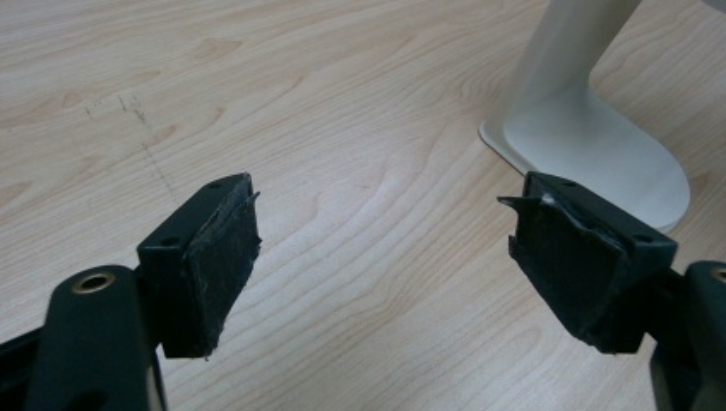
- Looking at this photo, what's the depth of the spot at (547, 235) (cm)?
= 9.3
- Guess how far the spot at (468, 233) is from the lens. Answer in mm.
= 220
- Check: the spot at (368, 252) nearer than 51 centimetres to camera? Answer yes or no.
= yes
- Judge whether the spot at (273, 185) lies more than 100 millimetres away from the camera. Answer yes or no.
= yes
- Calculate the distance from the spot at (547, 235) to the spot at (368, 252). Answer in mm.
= 123
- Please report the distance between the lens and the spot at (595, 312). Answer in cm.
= 7.7
